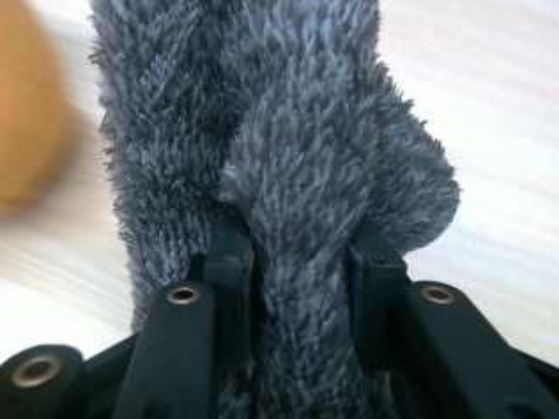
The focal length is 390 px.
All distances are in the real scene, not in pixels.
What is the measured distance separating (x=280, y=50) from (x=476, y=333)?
0.189ft

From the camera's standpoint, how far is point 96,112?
215mm

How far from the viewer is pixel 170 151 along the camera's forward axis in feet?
0.27

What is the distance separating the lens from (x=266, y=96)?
2.89 inches

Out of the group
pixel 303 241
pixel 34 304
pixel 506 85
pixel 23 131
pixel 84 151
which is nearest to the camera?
pixel 303 241

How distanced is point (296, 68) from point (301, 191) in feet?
0.08

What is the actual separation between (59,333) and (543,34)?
1.083ft

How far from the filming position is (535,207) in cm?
21.2

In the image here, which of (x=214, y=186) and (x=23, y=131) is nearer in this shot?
(x=214, y=186)

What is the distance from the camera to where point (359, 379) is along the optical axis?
7.7cm

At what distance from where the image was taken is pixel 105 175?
20.3cm

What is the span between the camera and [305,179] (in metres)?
0.07

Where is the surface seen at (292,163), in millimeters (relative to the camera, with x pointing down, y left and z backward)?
(-9, -2, -74)

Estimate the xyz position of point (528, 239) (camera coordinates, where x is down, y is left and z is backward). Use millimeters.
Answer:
(15, -128, -205)

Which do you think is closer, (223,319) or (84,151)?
(223,319)

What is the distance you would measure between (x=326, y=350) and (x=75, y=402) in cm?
4.4

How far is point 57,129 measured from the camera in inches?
6.84

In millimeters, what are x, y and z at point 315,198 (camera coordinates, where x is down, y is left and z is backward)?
(-2, -7, -75)

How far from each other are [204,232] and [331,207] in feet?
0.10

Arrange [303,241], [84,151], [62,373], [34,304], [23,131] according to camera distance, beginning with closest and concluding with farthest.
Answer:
1. [62,373]
2. [303,241]
3. [23,131]
4. [34,304]
5. [84,151]

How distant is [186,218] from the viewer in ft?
0.28

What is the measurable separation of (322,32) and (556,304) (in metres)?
0.19

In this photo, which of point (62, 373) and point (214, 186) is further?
point (214, 186)
